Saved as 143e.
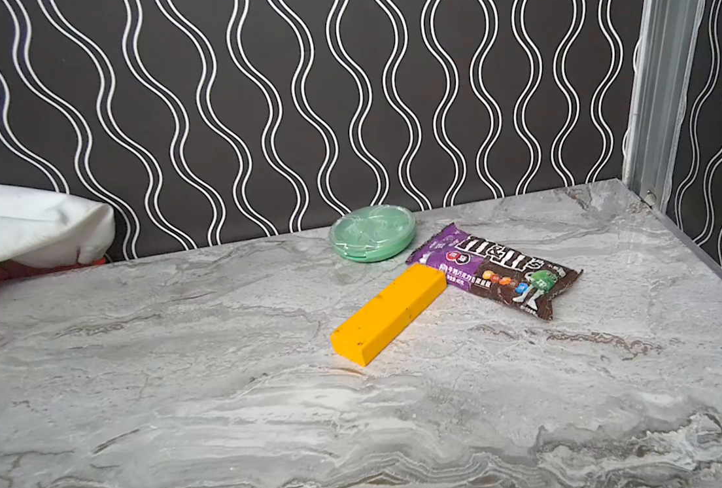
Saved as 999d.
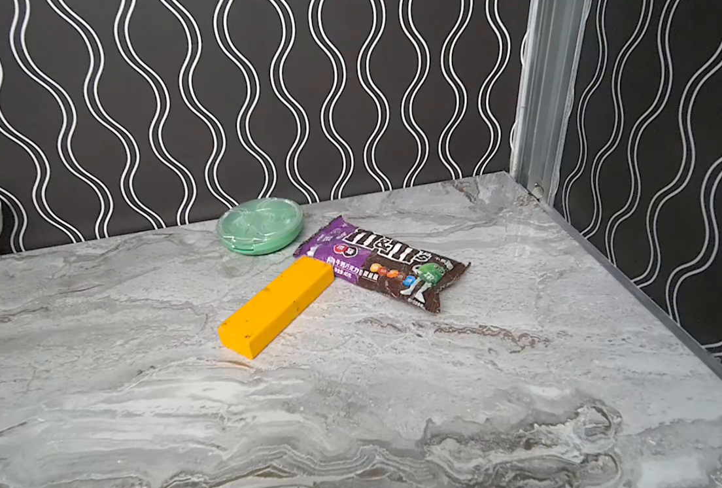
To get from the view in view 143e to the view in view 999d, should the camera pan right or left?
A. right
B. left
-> A
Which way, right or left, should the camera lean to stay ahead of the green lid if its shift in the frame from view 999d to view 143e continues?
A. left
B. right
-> B
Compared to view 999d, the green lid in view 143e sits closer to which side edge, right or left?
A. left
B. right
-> B
